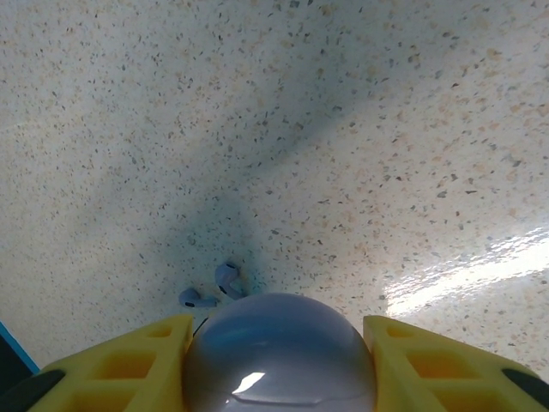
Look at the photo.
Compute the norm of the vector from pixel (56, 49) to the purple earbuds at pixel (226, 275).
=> about 19.9cm
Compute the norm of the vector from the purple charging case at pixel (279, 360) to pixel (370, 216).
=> about 12.1cm
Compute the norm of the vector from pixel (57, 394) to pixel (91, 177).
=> about 24.9cm
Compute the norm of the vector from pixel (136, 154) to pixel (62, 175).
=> about 10.0cm
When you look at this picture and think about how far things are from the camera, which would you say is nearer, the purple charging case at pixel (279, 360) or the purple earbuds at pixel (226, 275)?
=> the purple charging case
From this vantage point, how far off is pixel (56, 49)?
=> about 23.5cm
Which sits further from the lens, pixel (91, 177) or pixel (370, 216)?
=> pixel (91, 177)
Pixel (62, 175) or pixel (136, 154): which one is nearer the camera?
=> pixel (136, 154)
